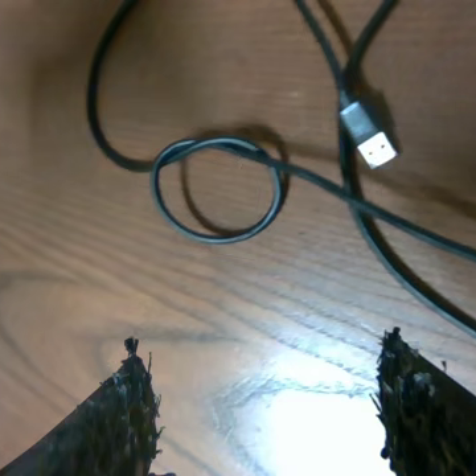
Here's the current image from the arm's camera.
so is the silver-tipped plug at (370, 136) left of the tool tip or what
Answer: no
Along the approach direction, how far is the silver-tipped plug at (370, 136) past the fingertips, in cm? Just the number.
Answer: 11.6
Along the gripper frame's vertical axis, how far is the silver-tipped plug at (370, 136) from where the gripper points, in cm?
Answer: up by 3.3
